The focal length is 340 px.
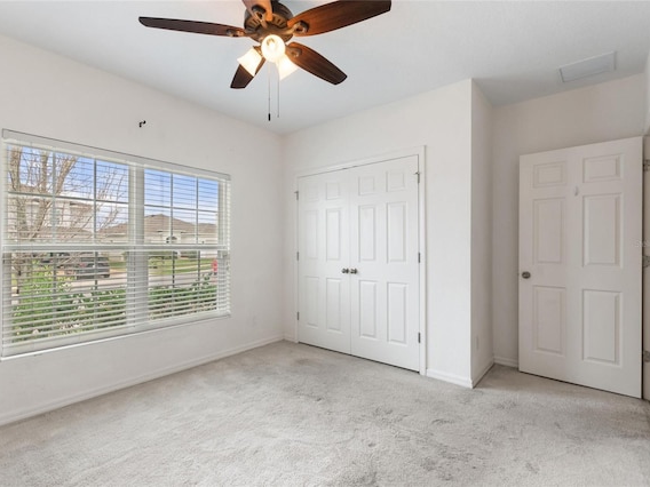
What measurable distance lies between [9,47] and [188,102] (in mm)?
1329

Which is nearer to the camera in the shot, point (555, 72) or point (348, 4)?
point (348, 4)

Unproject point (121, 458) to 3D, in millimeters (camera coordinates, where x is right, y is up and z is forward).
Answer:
(-1146, -1214, 1849)

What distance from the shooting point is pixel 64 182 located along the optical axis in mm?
2494

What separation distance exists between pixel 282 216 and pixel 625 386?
142 inches

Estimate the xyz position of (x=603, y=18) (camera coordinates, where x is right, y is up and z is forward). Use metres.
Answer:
(1.70, 1.38, 2.16)

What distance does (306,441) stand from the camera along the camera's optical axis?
2.05 meters

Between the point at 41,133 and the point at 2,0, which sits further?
the point at 41,133

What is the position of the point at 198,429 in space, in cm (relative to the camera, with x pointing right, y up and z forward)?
(-83, -121, 217)

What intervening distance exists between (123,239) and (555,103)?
13.4 feet

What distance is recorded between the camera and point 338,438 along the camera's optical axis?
6.88 ft

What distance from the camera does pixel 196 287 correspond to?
3373 millimetres

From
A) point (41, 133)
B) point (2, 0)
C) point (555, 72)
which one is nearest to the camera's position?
point (2, 0)

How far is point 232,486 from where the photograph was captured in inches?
65.5

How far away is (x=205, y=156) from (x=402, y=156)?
1981 millimetres

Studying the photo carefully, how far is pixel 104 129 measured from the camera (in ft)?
8.81

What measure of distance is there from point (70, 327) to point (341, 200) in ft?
8.94

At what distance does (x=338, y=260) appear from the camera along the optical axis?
381cm

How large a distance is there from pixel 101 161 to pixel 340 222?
7.64 feet

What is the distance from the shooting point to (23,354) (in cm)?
227

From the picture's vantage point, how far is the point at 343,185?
374cm

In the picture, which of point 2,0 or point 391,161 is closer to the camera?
point 2,0

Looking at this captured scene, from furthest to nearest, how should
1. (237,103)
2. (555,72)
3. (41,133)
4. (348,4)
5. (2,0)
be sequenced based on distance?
(237,103), (555,72), (41,133), (2,0), (348,4)
